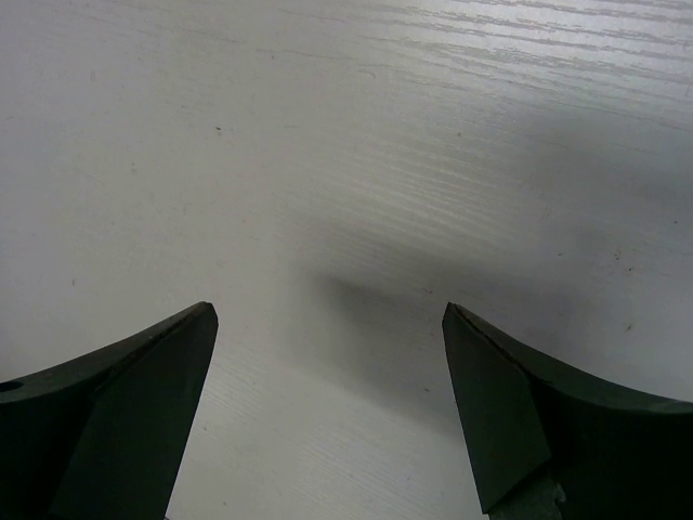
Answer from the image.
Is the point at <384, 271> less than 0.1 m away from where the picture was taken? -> no
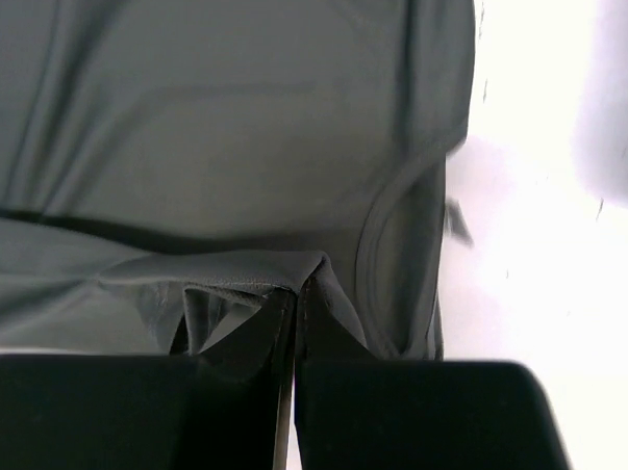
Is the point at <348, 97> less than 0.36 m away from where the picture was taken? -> yes
